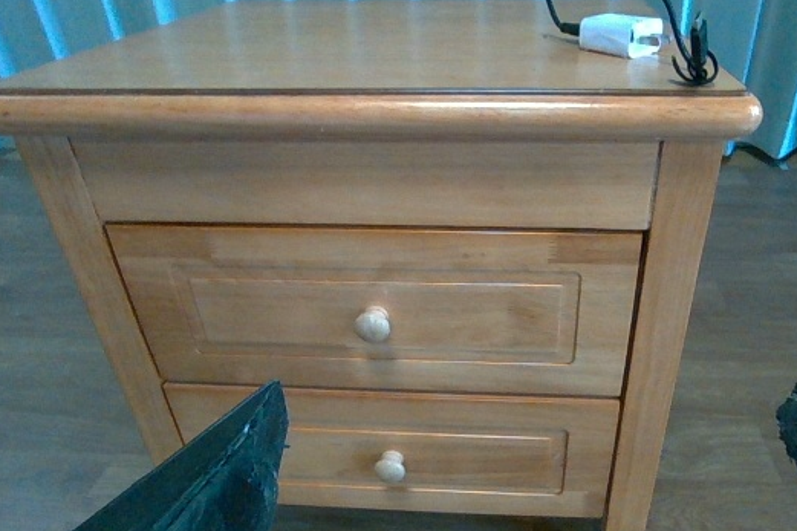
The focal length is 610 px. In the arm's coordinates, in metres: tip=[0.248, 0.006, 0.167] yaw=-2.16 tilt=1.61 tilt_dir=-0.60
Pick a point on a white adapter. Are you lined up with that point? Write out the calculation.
White adapter: at (623, 34)
Where the gripper would land if lowered vertically: below the image
Error right in the image ~ 0.092 m
Error up in the image ~ 0.353 m
Image right, in the arm's axes = (cos(yaw), sin(yaw)) = (cos(-2.16), sin(-2.16)) = (-0.556, -0.831)
Image up, in the arm's axes = (-sin(yaw), cos(yaw)) = (0.831, -0.556)
Move = error right * image right + error up * image up = 0.092 * (-0.556, -0.831) + 0.353 * (0.831, -0.556) = (0.242, -0.273) m
Target = tip + move = (0.248, 0.006) + (0.242, -0.273) = (0.490, -0.267) m
Distance to move = sqrt(0.242**2 + (-0.273)**2) = 0.365 m
Lined up (within 0.02 m)? 0.365 >= 0.02, so no
